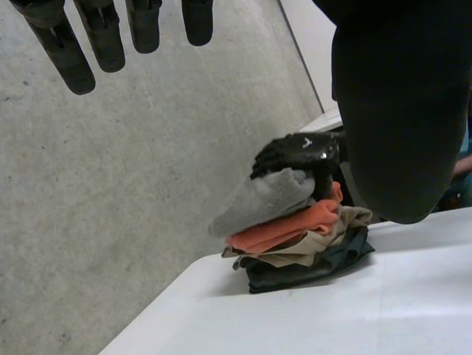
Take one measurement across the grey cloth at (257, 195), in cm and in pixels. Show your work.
Actual size ≈ 7.4 cm
Opposite edges: (252, 180), (266, 220)
Size in the image = √((266 − 252)² + (220 − 180)²) = 42 px
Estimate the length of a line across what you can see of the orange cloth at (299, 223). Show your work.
Actual size ≈ 18.2 cm
Opposite edges: (247, 252), (338, 203)
Size in the image = √((338 − 247)² + (252 − 203)²) = 103 px
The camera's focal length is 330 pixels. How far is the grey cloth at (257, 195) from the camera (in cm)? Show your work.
Distance = focal length × actual size / size in the image = 330 × 7.4 / 42 = 58.1 cm
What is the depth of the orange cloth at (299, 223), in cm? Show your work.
Distance = focal length × actual size / size in the image = 330 × 18.2 / 103 = 58.3 cm
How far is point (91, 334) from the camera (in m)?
0.677
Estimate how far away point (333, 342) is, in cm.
42.3
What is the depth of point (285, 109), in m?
1.992
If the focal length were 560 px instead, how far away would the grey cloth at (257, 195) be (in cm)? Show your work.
Distance = focal length × actual size / size in the image = 560 × 7.4 / 42 = 98.7 cm
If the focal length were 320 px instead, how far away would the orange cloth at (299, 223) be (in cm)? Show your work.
Distance = focal length × actual size / size in the image = 320 × 18.2 / 103 = 56.5 cm
